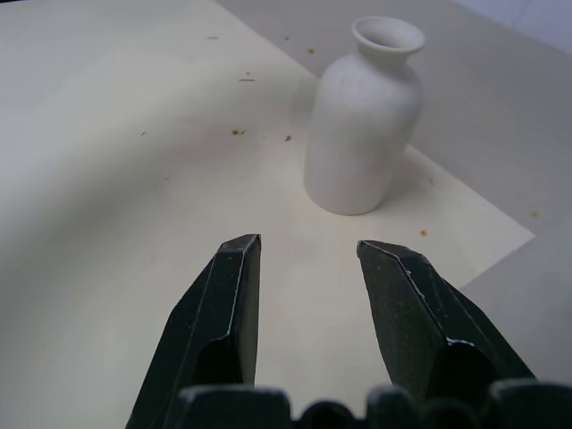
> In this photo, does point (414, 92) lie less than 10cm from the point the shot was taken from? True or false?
false
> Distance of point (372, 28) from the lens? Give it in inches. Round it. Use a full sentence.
The camera sees point (372, 28) at a depth of 9in.
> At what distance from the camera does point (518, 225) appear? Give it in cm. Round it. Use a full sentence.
Point (518, 225) lies at roughly 32cm from the camera.
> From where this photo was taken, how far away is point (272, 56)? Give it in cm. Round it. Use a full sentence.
Point (272, 56) has a depth from the camera of 46cm.
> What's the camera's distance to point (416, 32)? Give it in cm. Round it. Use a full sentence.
The camera is separated from point (416, 32) by 23cm.
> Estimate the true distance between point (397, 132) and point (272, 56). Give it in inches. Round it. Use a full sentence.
The distance of point (397, 132) from point (272, 56) is about 11in.
